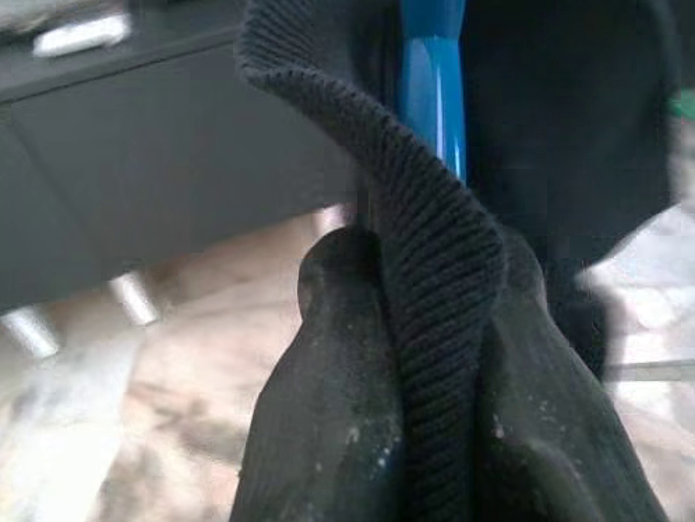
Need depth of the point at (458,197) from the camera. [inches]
Roughly 2.3 in from the viewpoint.
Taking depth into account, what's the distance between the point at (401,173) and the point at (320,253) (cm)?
I get 2.1 cm.
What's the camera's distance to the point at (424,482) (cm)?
The camera is 5.7 cm from the point at (424,482).
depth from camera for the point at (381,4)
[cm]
Close to 9.1 cm.
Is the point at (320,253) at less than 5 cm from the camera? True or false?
false
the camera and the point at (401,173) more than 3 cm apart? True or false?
true
